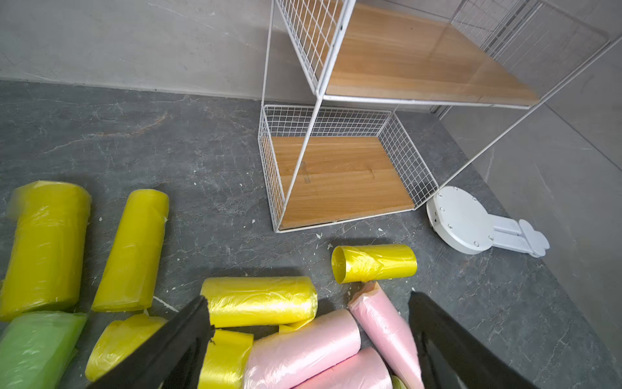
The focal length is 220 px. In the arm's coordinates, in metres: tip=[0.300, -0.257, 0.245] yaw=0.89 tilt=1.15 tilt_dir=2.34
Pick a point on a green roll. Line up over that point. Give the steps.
Green roll: at (55, 338)
Spot straight below the gripper: (263, 344)
Gap right in the picture ~ -0.193 m
Gap up in the picture ~ 0.001 m
Picture right, in the arm's axes = (cos(yaw), sin(yaw)) = (cos(0.89), sin(0.89)) = (0.629, 0.777)
Picture up, in the arm's axes = (-sin(yaw), cos(yaw)) = (-0.777, 0.629)
Move = gap right * picture right + gap up * picture up = -0.193 * (0.629, 0.777) + 0.001 * (-0.777, 0.629) = (-0.122, -0.149) m
New position = tip + move = (0.300, -0.257) + (-0.122, -0.149) = (0.178, -0.406) m
Length of the move = sqrt((-0.122)**2 + (-0.149)**2) = 0.193 m
Lined up already (within 0.02 m)? 0.193 >= 0.02, so no
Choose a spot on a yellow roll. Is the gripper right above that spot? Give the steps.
Yellow roll: at (126, 288)
Spot straight below the gripper: (263, 344)
Gap right in the picture ~ -0.151 m
Gap up in the picture ~ 0.044 m
Picture right, in the arm's axes = (cos(yaw), sin(yaw)) = (cos(0.89), sin(0.89)) = (0.629, 0.777)
Picture up, in the arm's axes = (-sin(yaw), cos(yaw)) = (-0.777, 0.629)
Move = gap right * picture right + gap up * picture up = -0.151 * (0.629, 0.777) + 0.044 * (-0.777, 0.629) = (-0.129, -0.090) m
New position = tip + move = (0.300, -0.257) + (-0.129, -0.090) = (0.171, -0.347) m
Length of the move = sqrt((-0.129)**2 + (-0.090)**2) = 0.157 m
Lined up (within 0.02 m)? 0.157 >= 0.02, so no
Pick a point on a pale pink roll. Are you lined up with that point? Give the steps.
Pale pink roll: at (288, 357)
Spot straight below the gripper: (263, 344)
Gap right in the picture ~ 0.027 m
Gap up in the picture ~ -0.010 m
Picture right, in the arm's axes = (cos(yaw), sin(yaw)) = (cos(0.89), sin(0.89)) = (0.629, 0.777)
Picture up, in the arm's axes = (-sin(yaw), cos(yaw)) = (-0.777, 0.629)
Move = gap right * picture right + gap up * picture up = 0.027 * (0.629, 0.777) + (-0.010) * (-0.777, 0.629) = (0.025, 0.015) m
New position = tip + move = (0.300, -0.257) + (0.025, 0.015) = (0.325, -0.242) m
Length of the move = sqrt(0.025**2 + 0.015**2) = 0.029 m
Lined up (within 0.02 m)? 0.029 >= 0.02, so no
